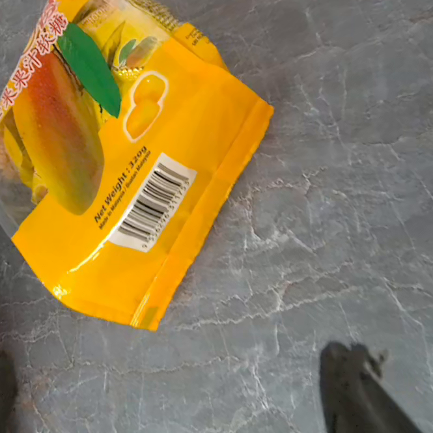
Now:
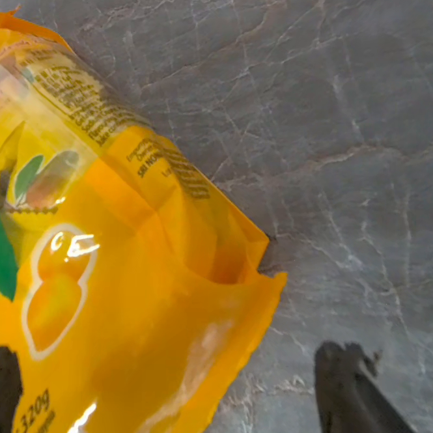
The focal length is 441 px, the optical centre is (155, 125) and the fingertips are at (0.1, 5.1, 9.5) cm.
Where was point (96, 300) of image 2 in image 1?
[168, 110]
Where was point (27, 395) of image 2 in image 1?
[130, 156]
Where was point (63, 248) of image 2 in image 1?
[148, 86]
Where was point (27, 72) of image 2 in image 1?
out of view
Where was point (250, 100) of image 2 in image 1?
[255, 26]
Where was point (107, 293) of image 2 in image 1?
[174, 106]
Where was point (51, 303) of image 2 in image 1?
[141, 115]
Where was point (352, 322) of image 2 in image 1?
[312, 144]
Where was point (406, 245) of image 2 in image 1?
[343, 98]
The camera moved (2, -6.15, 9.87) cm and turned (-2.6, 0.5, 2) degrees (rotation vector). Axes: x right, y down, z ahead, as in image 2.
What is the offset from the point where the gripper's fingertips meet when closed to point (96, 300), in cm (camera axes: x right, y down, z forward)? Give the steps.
Match in image 1: (168, 110)
Lens distortion: small
Without the rotation = (168, 110) rotated by (2.6, -0.5, -2) degrees = (163, 90)
Shift in y = 90 - 300 = -210 px
Pixels from centre = 90 - 125 = -35 px
Depth = (focal length * move down - pixels from centre * move ahead) / shift = (441 * (-6.15) - (-35) * 9.87) / (-210) = (-2712.15 - (-345.45)) / (-210) = -2366.7 / (-210) = 11.3 cm
Right of the camera: about -1.5 cm
Down from the camera: about 4.2 cm
From the fingertips = (right, down, depth) - fingertips = (-1.5, 4.2, 11.3) - (0.1, 5.1, 9.5) = (-1.6, -0.9, 1.8) cm
Between the fingers? no
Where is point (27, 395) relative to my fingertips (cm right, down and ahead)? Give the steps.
Match in image 1: (130, 156)
Lens distortion: small
Without the rotation = (130, 156) rotated by (2.6, -0.5, -2) degrees = (127, 137)
Shift in y = 137 - 395 = -258 px
Pixels from centre = 137 - 125 = 12 px
Depth = (focal length * move down - pixels from centre * move ahead) / shift = (441 * (-6.15) - 12 * 9.87) / (-258) = (-2712.15 - 118.44) / (-258) = -2830.59 / (-258) = 11.0 cm
Right of the camera: about -3.2 cm
Down from the camera: about 6.3 cm
From the fingertips = (right, down, depth) - fingertips = (-3.2, 6.3, 11.0) - (0.1, 5.1, 9.5) = (-3.3, 1.2, 1.5) cm
Between the fingers? maybe
